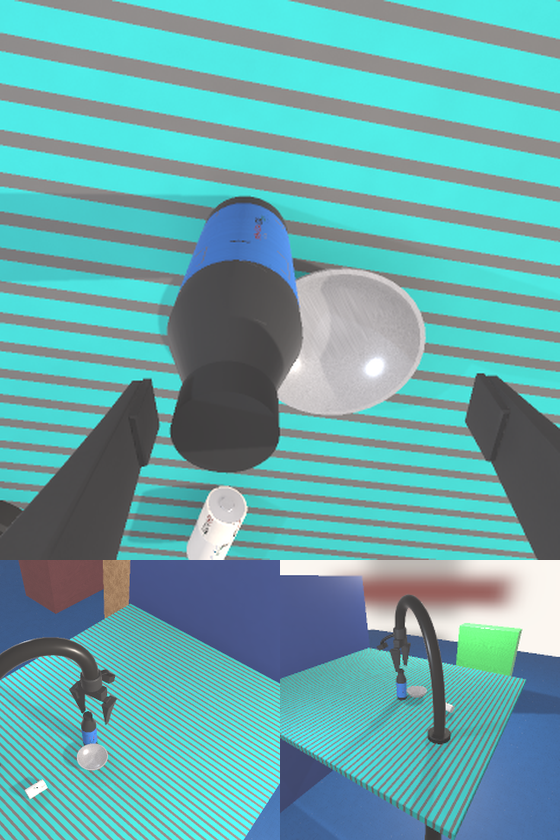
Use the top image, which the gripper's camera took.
Of the battery near (x=217, y=524) and the bottle near (x=233, y=338), the more distant from the viewpoint is the battery.
Of the bowl near (x=351, y=342) and the spot at (x=159, y=548), the more distant from the viewpoint is the spot at (x=159, y=548).
Of the spot at (x=460, y=417) and the spot at (x=257, y=53), the more distant from the viewpoint is the spot at (x=460, y=417).
Of the spot at (x=11, y=496) and the spot at (x=126, y=270), the more distant from the viewpoint is the spot at (x=11, y=496).
Of the spot at (x=303, y=279) and the spot at (x=559, y=413), the more distant from the viewpoint is the spot at (x=559, y=413).
The real-world distance between the battery near (x=217, y=524) and the bottle near (x=233, y=338) is approximately 10.0 inches.
